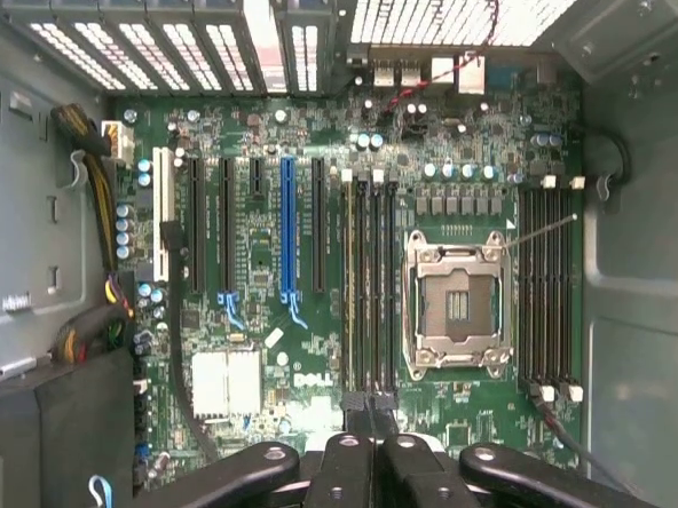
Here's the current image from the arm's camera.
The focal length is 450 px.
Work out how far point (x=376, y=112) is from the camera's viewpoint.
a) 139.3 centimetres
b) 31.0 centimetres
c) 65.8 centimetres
b
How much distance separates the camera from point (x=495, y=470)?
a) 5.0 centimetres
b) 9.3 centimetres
b
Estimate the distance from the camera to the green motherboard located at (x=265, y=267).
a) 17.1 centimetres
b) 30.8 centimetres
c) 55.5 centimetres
b
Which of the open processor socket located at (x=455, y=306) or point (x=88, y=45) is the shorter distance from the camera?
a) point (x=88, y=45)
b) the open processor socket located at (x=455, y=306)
a
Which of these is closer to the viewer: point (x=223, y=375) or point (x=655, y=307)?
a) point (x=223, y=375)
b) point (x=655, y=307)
b
